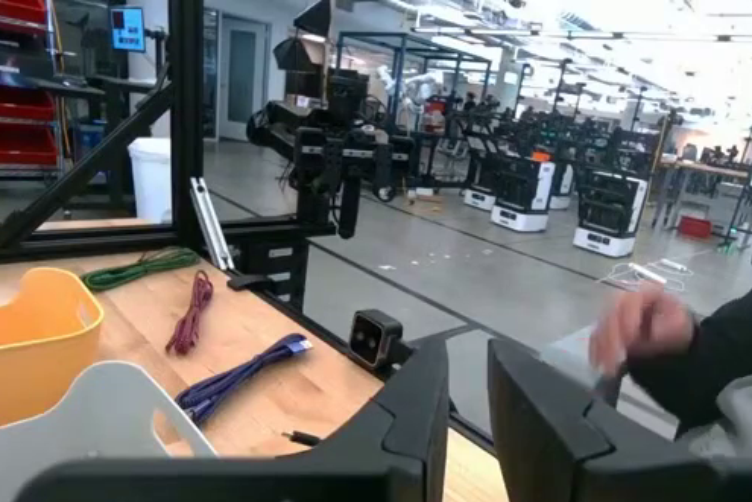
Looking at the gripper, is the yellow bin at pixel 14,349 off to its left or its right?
Left.

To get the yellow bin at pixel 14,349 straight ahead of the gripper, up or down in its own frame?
Down.

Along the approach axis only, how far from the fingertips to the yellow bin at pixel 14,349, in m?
0.167 meters.

